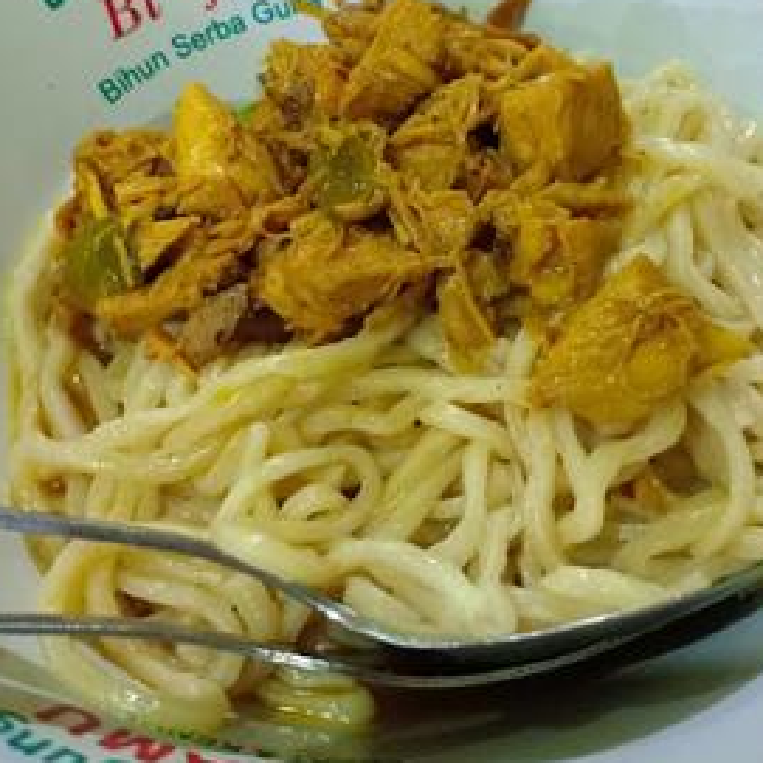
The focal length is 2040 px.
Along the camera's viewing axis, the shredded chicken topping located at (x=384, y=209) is 35 cm out.
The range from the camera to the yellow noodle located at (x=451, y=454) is 35 cm.
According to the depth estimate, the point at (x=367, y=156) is 36 cm from the camera.
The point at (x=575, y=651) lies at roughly 31 cm from the camera.
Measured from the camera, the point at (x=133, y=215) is 35 cm away.
